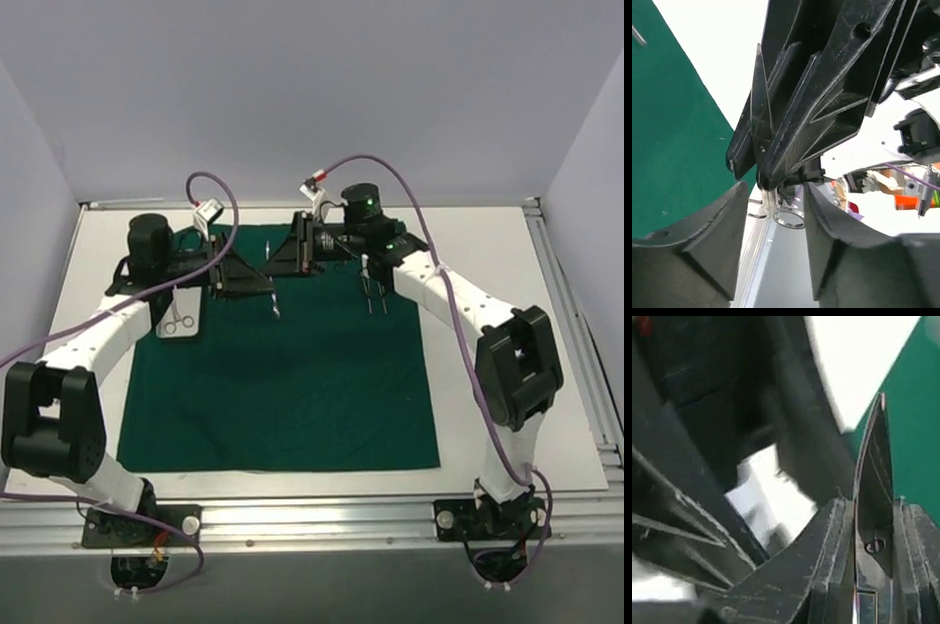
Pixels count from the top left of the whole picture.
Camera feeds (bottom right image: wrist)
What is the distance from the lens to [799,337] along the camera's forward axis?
20.7cm

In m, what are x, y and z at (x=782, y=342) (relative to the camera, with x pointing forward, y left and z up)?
(0.204, 0.001, 0.048)

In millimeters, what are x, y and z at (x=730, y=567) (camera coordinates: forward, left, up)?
(189, 18, -33)

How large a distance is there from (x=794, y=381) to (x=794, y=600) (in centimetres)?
13.7

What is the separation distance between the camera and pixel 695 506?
18.1 centimetres

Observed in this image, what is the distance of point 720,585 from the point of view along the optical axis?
20.2 centimetres

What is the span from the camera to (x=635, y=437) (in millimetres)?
179

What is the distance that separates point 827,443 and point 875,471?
67 mm

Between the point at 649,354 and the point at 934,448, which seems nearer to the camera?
the point at 649,354

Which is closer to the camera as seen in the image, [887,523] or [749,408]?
[887,523]

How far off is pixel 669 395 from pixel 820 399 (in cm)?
5.6

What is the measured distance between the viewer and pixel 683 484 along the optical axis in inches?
7.16

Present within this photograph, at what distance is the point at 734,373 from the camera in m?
0.220

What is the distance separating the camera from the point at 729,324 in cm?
20.8

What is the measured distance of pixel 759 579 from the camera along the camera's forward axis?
9.0 cm

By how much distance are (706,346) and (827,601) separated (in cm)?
14.7

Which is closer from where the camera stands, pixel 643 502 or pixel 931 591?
pixel 931 591
